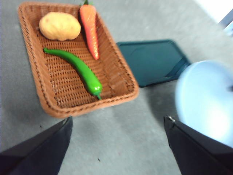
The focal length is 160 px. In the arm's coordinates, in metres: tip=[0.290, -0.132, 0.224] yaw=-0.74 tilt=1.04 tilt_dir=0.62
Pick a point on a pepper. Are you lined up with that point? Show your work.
Pepper: at (78, 68)
Spot straight below the gripper: (79, 170)
Offset right in the image ≈ -0.037 m
Offset up in the image ≈ 0.192 m
Image right, in the arm's axes = (cos(yaw), sin(yaw)) = (cos(-0.74), sin(-0.74)) = (0.738, -0.674)
Image up, in the arm's axes = (-sin(yaw), cos(yaw)) = (0.674, 0.738)
Move = offset right × image right + offset up × image up = -0.037 × (0.738, -0.674) + 0.192 × (0.674, 0.738) = (0.102, 0.167) m
New position = tip + move = (0.290, -0.132) + (0.102, 0.167) = (0.392, 0.035) m
Length of the move = √(0.102² + 0.167²) = 0.196 m
Lined up (within 0.02 m)? 0.196 ≥ 0.02, so no
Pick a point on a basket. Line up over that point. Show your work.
Basket: at (40, 84)
Spot straight below the gripper: (79, 170)
Offset right in the image ≈ -0.094 m
Offset up in the image ≈ 0.118 m
Image right, in the arm's axes = (cos(yaw), sin(yaw)) = (cos(-0.74), sin(-0.74)) = (0.738, -0.674)
Image up, in the arm's axes = (-sin(yaw), cos(yaw)) = (0.674, 0.738)
Move = offset right × image right + offset up × image up = -0.094 × (0.738, -0.674) + 0.118 × (0.674, 0.738) = (0.010, 0.150) m
New position = tip + move = (0.290, -0.132) + (0.010, 0.150) = (0.300, 0.018) m
Length of the move = √(0.010² + 0.150²) = 0.150 m
Lined up before the move (within 0.02 m)? 0.150 ≥ 0.02, so no
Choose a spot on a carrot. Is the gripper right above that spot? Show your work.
Carrot: at (90, 30)
Spot straight below the gripper: (79, 170)
Offset right in the image ≈ -0.026 m (measured in the arm's xy plane; from this camera angle, the point appears right of the landing spot)
Offset up in the image ≈ 0.300 m
Image right, in the arm's axes = (cos(yaw), sin(yaw)) = (cos(-0.74), sin(-0.74)) = (0.738, -0.674)
Image up, in the arm's axes = (-sin(yaw), cos(yaw)) = (0.674, 0.738)
Move = offset right × image right + offset up × image up = -0.026 × (0.738, -0.674) + 0.300 × (0.674, 0.738) = (0.183, 0.239) m
New position = tip + move = (0.290, -0.132) + (0.183, 0.239) = (0.473, 0.107) m
Length of the move = √(0.183² + 0.239²) = 0.301 m
Lined up (within 0.02 m)? 0.301 ≥ 0.02, so no
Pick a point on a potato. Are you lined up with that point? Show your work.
Potato: at (59, 25)
Spot straight below the gripper: (79, 170)
Offset right in the image ≈ -0.095 m
Offset up in the image ≈ 0.273 m
Image right, in the arm's axes = (cos(yaw), sin(yaw)) = (cos(-0.74), sin(-0.74)) = (0.738, -0.674)
Image up, in the arm's axes = (-sin(yaw), cos(yaw)) = (0.674, 0.738)
Move = offset right × image right + offset up × image up = -0.095 × (0.738, -0.674) + 0.273 × (0.674, 0.738) = (0.114, 0.266) m
New position = tip + move = (0.290, -0.132) + (0.114, 0.266) = (0.404, 0.134) m
Length of the move = √(0.114² + 0.266²) = 0.289 m
Lined up (within 0.02 m)? 0.289 ≥ 0.02, so no
